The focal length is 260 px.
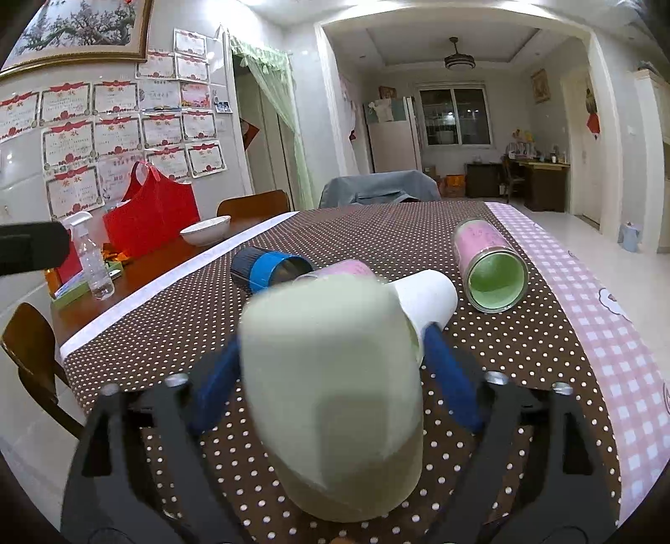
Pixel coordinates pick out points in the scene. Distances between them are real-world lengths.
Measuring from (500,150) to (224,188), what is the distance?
15.605 ft

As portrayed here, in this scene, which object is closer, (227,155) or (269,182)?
(227,155)

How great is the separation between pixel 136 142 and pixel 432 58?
456.6 cm

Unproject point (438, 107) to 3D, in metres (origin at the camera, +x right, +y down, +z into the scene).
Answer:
(1.917, -2.836, 4.012)

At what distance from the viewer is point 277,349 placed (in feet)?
0.245

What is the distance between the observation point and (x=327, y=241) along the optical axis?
52.0cm

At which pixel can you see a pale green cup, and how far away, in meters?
[335, 389], 0.071 meters

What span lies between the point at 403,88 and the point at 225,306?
5.080 metres

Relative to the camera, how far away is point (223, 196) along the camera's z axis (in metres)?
1.466

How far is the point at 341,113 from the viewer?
7.743 feet

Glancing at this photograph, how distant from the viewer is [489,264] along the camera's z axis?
22.6cm

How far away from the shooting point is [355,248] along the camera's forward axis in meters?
0.459

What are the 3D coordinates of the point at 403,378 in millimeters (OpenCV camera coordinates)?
(23, 41, 80)

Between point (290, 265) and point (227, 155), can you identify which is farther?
point (227, 155)

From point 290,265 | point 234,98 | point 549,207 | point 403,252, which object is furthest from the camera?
point 549,207

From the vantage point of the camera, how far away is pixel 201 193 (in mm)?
1296

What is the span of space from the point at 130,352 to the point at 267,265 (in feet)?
0.720

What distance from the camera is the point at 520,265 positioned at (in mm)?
202
